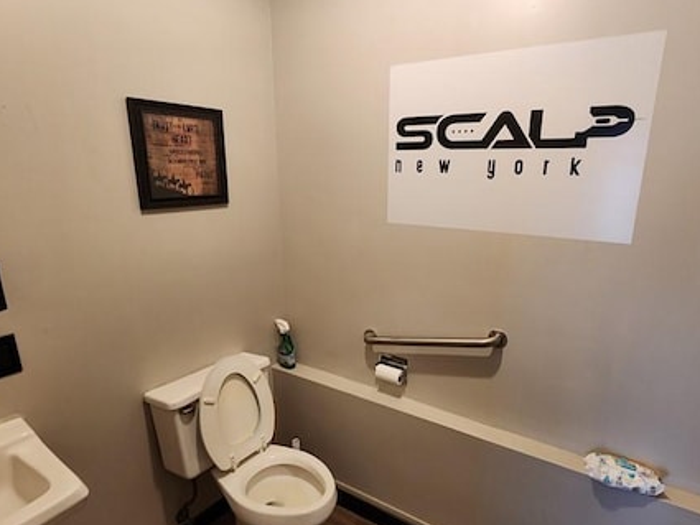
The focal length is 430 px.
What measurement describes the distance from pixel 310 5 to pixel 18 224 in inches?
52.2

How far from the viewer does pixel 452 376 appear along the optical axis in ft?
5.50

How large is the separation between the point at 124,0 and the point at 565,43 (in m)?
1.41

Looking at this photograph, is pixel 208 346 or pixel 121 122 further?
pixel 208 346

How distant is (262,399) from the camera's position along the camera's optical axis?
6.20 feet

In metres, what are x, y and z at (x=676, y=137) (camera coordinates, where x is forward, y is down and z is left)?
(1.14, -0.35, -0.92)

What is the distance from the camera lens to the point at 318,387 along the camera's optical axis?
79.6 inches

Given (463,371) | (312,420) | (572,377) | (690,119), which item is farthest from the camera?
(312,420)

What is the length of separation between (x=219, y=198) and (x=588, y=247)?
1434mm

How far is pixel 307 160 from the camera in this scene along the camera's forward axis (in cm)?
198

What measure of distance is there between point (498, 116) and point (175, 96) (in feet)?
3.84

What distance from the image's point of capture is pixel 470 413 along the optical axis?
165 cm

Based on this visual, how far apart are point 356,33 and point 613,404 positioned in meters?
1.65

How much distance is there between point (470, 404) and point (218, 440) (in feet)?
3.36

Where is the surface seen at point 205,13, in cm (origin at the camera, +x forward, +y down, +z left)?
(175, -92, 53)

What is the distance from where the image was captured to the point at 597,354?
4.37 feet

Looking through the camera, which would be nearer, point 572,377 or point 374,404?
point 572,377

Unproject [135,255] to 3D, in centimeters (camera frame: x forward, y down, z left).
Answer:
(163, -1, 76)

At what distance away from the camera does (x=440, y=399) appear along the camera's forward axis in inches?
67.8

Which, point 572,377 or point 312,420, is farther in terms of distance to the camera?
point 312,420

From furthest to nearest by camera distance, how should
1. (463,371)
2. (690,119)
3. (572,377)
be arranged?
1. (463,371)
2. (572,377)
3. (690,119)

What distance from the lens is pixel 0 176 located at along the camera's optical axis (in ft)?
4.35

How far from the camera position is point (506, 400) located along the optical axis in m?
1.55
